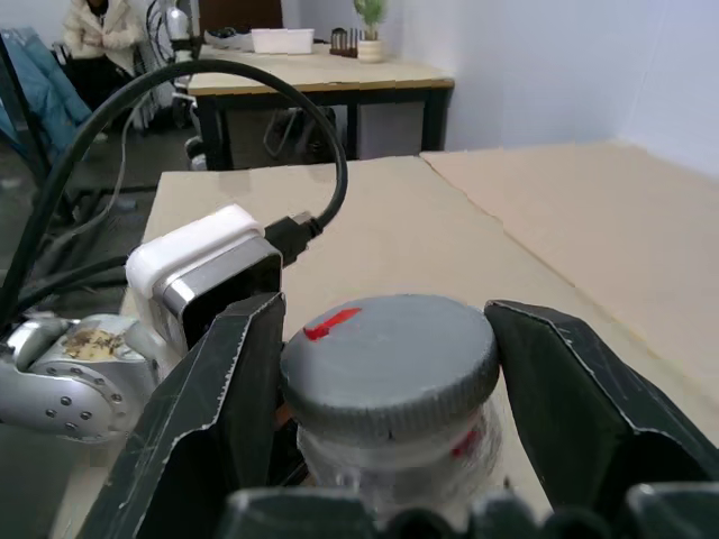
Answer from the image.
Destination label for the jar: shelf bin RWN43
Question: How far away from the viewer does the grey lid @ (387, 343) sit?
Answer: 9 centimetres.

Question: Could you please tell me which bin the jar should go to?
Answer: Bin RWN43.

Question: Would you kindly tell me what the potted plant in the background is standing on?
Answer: The potted plant is standing on the table at the back.

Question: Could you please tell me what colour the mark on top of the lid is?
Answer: The mark on top of the lid is red.

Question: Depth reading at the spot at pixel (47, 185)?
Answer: 14 centimetres.

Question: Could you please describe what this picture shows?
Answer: A robot gripper holds a clear container with a grey screw-on lid above a pale tabletop, with another robot arm, a second table and a seated person in the background.

